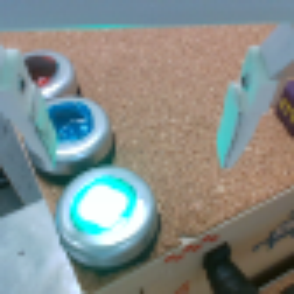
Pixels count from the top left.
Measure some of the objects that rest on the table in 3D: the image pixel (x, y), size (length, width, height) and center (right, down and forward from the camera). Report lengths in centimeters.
- round silver push light: [106, 218], [6.4, 6.4, 4.3], [-2.5, 5.1, 25.8] cm

